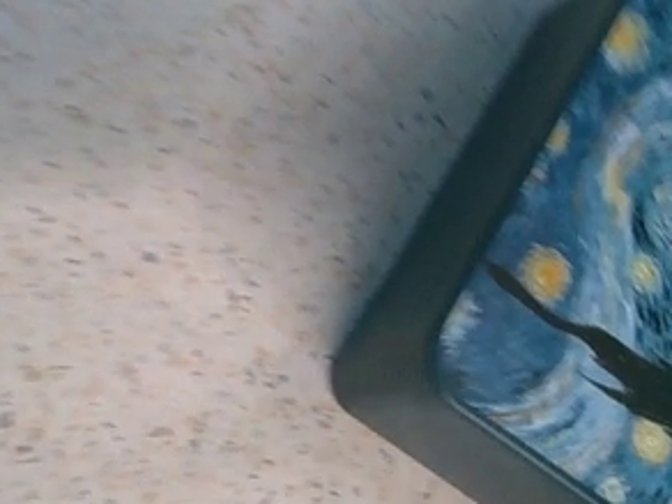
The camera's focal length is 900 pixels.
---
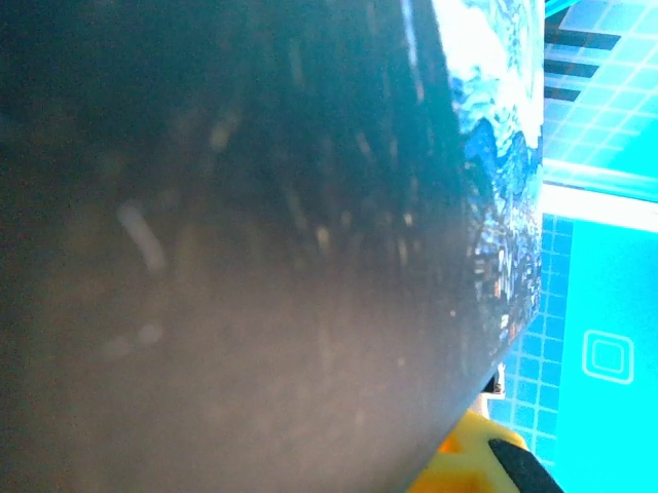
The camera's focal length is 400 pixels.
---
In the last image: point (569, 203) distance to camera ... 71.1 cm.
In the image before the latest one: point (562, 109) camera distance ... 23.2 cm.
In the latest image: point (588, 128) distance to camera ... 57.4 cm.
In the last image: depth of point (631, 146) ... 58.3 cm.
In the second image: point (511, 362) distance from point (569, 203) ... 30.2 cm.
